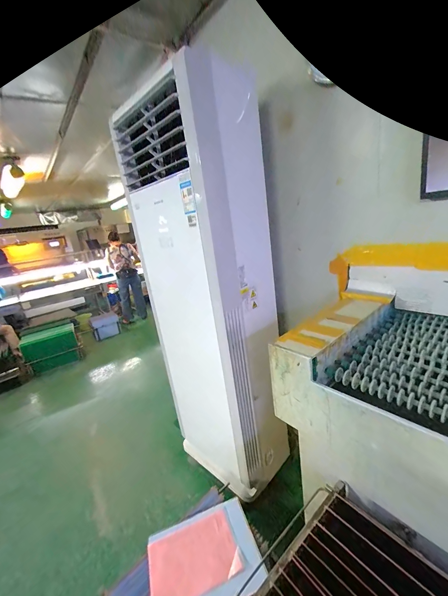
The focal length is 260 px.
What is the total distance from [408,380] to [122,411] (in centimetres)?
236.4

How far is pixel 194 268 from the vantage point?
4.555 feet

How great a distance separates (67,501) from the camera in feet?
5.278

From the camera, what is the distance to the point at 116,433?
6.866 ft

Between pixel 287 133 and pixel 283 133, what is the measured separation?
20mm

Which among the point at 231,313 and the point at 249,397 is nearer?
the point at 231,313

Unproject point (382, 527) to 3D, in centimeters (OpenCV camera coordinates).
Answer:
(40.2, 58.2, 65.0)

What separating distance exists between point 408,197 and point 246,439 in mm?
1294

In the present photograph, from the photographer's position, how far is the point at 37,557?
1337 mm

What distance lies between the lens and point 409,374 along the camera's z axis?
70.3 cm

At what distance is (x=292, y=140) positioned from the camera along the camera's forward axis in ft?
4.423

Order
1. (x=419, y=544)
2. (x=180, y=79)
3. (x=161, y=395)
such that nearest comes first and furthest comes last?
(x=419, y=544) < (x=180, y=79) < (x=161, y=395)

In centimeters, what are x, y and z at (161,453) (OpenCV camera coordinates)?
(-44.7, 111.1, 182.7)

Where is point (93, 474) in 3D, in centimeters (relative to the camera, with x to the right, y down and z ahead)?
(-89.9, 121.8, 176.8)

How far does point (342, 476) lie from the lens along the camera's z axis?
72.8 cm

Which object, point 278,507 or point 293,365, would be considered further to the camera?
point 278,507

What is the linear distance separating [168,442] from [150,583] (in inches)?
39.49

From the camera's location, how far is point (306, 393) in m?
0.740

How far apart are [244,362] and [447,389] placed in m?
0.771

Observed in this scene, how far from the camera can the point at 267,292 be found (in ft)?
4.168

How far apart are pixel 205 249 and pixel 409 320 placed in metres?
0.873

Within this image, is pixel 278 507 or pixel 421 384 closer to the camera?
pixel 421 384

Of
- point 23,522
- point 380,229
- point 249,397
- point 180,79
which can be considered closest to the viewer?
point 180,79
